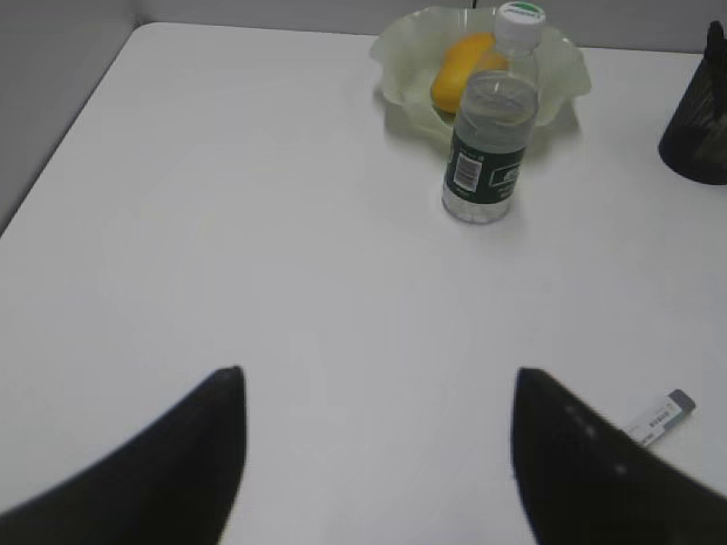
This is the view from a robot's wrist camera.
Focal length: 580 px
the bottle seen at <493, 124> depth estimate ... 41.2 centimetres
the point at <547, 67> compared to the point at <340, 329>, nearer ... The point at <340, 329>
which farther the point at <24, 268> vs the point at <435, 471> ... The point at <24, 268>
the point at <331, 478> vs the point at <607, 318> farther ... The point at <607, 318>
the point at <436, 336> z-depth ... 41.4 centimetres
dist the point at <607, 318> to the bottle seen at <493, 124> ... 16.6 centimetres
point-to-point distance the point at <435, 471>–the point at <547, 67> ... 42.6 centimetres
